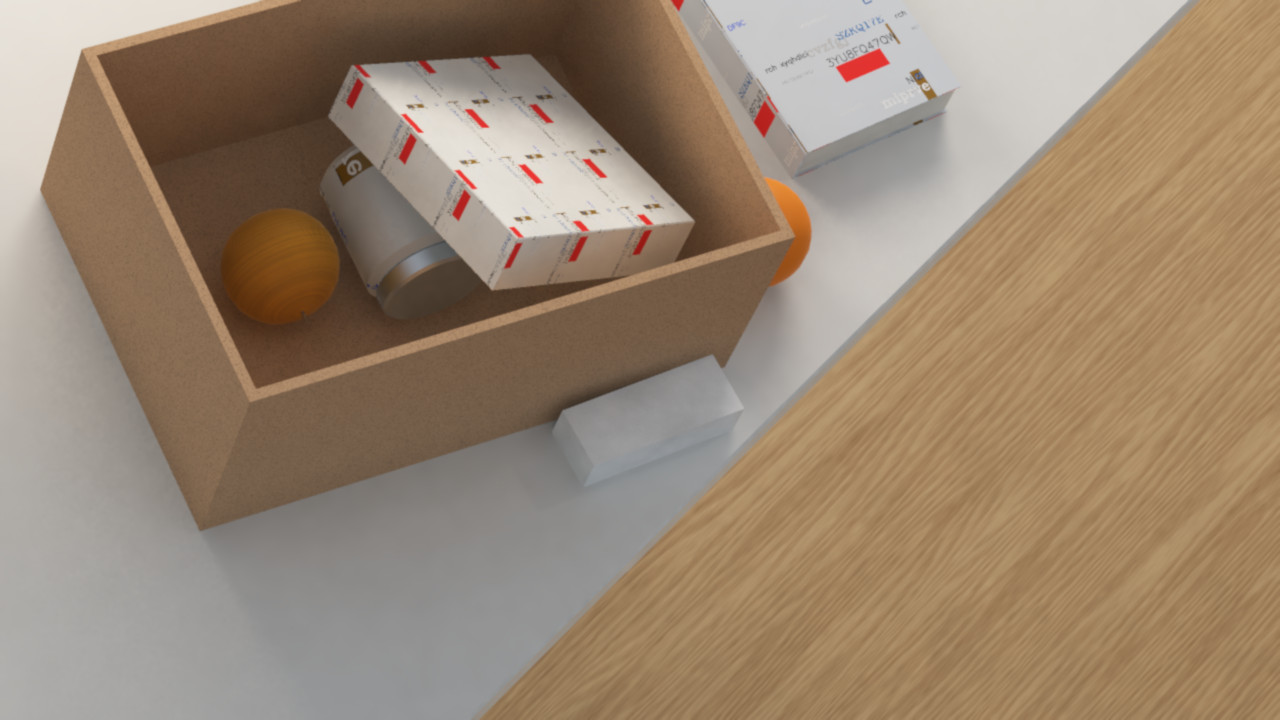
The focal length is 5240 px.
The camera is separated from the jar located at (x=392, y=241) by 3.33 m.
Looking through the camera, the box located at (x=510, y=170) is about 3.29 m away.
A straight line from the box located at (x=510, y=170) to pixel (x=735, y=193) would be 0.15 m long.
Looking through the camera, pixel (x=521, y=223) is about 3.24 m away.
The vector from the jar located at (x=392, y=241) to the block located at (x=647, y=420) has a length of 0.20 m.
Out of pixel (x=1113, y=453) and the block located at (x=647, y=420), closest to the camera is the block located at (x=647, y=420).
